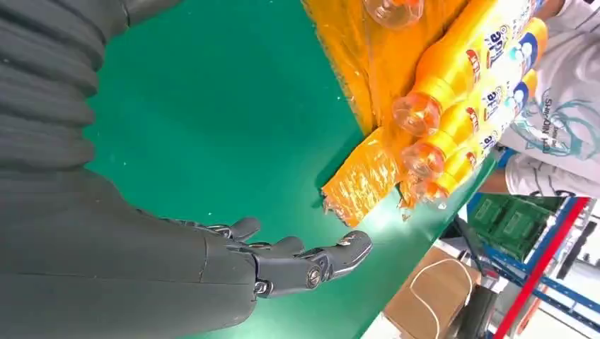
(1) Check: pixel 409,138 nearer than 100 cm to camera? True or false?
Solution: True
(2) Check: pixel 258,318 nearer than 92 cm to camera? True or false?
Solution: True
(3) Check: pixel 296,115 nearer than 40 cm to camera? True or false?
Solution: True
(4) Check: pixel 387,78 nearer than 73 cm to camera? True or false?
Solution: True
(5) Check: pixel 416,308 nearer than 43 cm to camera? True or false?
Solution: False
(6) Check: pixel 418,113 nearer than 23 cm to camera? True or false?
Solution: False
